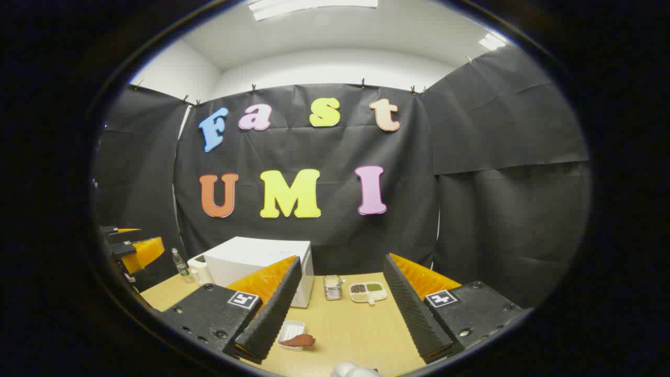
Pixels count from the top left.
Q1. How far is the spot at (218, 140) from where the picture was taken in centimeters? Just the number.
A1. 86.4

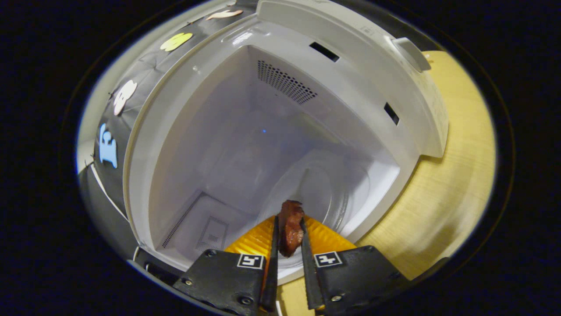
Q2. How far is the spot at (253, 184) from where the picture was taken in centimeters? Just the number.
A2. 37.5

